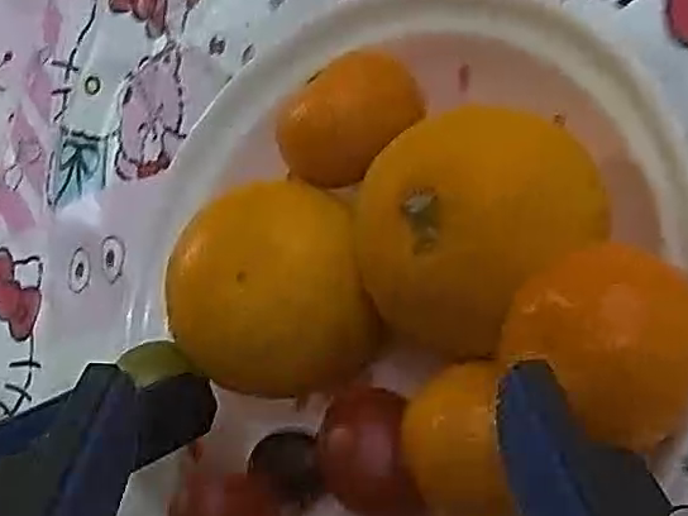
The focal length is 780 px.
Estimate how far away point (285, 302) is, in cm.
19.9
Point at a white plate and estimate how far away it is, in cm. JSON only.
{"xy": [474, 44], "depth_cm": 21.7}
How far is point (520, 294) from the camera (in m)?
0.16
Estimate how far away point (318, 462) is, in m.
0.21
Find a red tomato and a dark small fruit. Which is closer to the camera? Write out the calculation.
Red tomato: pixel (362, 467), depth ≈ 19.2 cm
Dark small fruit: pixel (285, 455), depth ≈ 22.0 cm
Depths: 19.2 < 22.0
Closer to the camera: red tomato
